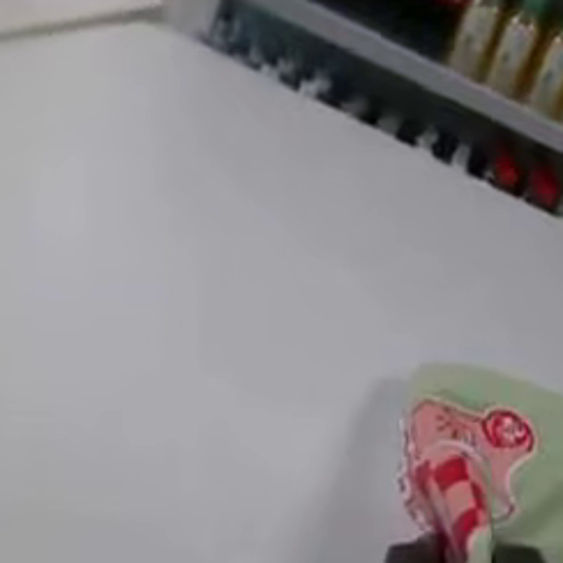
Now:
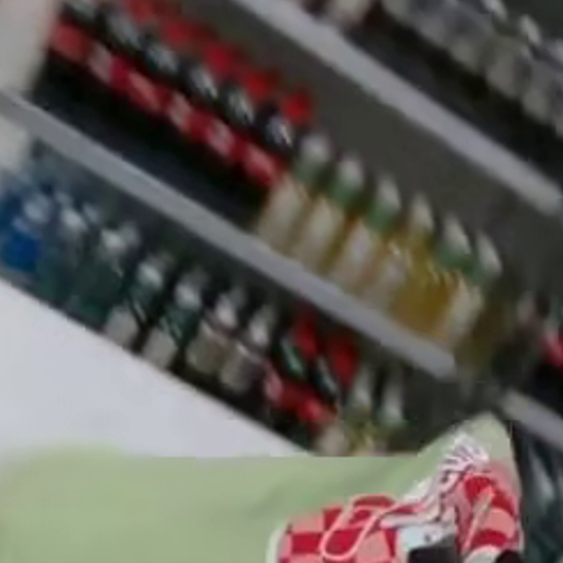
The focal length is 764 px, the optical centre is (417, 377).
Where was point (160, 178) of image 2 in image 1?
[348, 15]
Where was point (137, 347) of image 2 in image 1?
hidden
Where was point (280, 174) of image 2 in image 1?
out of view
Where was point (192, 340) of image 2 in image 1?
hidden
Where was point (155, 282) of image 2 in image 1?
hidden
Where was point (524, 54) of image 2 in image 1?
out of view
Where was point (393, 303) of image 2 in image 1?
out of view
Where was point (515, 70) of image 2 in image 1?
out of view
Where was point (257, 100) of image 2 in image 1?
out of view
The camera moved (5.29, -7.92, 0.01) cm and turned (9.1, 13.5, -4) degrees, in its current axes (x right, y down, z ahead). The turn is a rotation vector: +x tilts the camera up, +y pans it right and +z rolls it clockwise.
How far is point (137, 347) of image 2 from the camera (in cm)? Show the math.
Match in image 1: hidden, so can't triangulate
Depth by eye ≈ 138.7 cm
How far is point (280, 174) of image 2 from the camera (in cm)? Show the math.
Match in image 1: out of view, so can't triangulate
Depth by eye ≈ 132.0 cm
